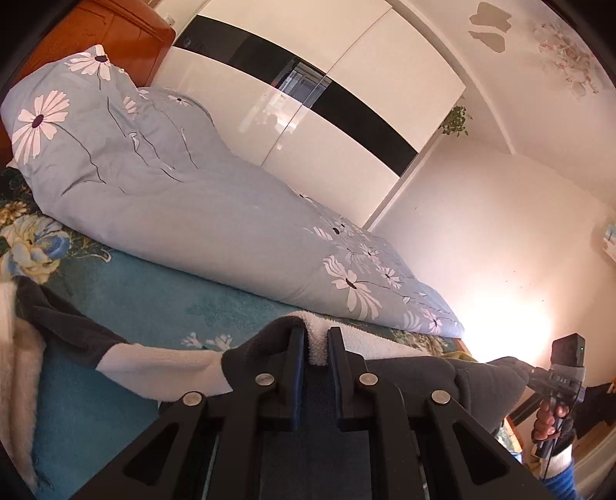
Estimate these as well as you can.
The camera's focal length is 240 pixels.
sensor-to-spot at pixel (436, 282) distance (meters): 2.35
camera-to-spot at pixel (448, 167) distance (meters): 2.60
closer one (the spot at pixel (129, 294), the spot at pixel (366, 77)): spot at pixel (129, 294)
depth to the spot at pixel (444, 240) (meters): 2.42
